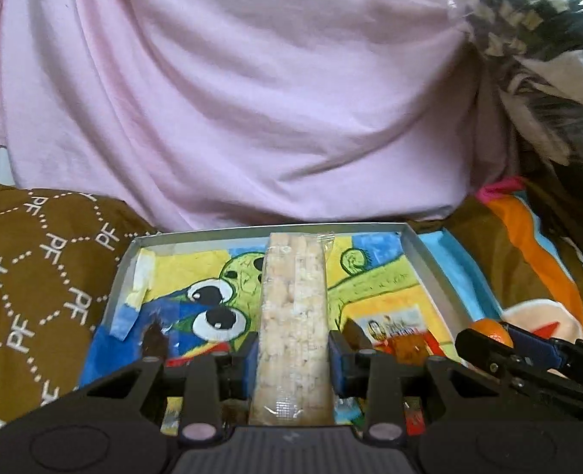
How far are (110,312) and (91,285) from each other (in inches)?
1.43

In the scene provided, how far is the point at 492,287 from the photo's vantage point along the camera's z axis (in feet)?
1.03

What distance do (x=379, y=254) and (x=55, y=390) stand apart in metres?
0.39

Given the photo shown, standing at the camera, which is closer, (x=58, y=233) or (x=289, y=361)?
(x=289, y=361)

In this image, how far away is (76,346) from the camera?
233mm

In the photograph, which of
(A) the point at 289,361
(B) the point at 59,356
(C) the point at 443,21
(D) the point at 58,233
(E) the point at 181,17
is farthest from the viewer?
(C) the point at 443,21

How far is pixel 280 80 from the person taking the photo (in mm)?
390

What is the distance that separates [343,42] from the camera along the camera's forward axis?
0.40m

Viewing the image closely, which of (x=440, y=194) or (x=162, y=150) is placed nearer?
(x=162, y=150)

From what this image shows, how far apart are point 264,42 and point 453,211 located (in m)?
0.37

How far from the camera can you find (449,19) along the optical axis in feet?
1.23

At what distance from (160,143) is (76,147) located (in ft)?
0.40

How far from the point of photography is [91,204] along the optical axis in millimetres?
335

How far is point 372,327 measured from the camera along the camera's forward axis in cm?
29.7

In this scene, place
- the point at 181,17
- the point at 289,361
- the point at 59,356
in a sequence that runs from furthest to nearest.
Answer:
the point at 181,17 → the point at 59,356 → the point at 289,361

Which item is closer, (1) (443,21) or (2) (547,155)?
(2) (547,155)

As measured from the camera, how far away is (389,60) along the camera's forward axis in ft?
1.35

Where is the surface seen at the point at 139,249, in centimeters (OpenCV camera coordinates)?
(-18.8, 1.3, 36.1)

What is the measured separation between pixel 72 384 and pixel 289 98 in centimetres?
40.9

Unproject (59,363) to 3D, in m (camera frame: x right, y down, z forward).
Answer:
(-0.212, 0.110, 0.215)

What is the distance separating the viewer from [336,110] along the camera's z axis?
0.40 metres

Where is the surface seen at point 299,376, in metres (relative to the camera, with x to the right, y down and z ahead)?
(0.003, 0.057, 0.121)

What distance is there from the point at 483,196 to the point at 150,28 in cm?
51.5
